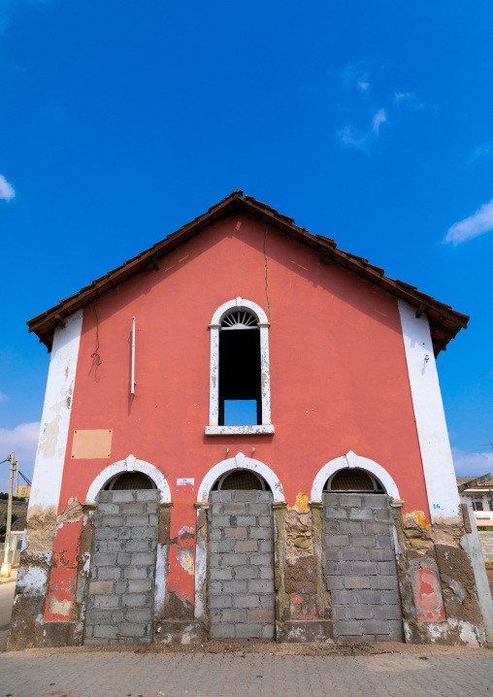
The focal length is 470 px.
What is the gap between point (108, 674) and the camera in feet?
21.5

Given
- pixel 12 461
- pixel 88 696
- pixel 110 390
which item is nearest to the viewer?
pixel 88 696

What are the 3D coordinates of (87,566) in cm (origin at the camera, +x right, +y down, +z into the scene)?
(-276, 379, 824)

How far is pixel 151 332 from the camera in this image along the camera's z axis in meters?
9.60

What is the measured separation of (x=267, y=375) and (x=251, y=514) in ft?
8.28

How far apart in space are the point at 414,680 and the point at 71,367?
25.2 feet

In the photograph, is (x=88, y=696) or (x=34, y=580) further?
(x=34, y=580)

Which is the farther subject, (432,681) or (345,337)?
(345,337)

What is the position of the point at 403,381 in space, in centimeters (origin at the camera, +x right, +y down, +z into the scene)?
(295, 63, 891)

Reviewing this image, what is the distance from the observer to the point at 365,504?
8.33 m

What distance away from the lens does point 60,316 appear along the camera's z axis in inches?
381

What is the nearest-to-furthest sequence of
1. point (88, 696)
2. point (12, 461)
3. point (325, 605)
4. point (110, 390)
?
point (88, 696)
point (325, 605)
point (110, 390)
point (12, 461)

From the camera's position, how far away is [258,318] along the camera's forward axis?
9461mm

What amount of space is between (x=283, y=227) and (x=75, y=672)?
8.43 m

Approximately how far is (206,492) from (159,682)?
9.47 ft

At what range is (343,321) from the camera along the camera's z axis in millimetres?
9406

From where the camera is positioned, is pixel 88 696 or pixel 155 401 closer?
pixel 88 696

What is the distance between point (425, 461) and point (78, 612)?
21.3ft

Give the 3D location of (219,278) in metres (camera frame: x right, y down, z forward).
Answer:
(-0.56, -1.47, 9.89)

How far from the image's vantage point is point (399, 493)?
8.30 metres

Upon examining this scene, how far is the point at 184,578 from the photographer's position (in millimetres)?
8008

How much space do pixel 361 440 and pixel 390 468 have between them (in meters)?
0.69

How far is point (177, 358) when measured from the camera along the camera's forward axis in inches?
368
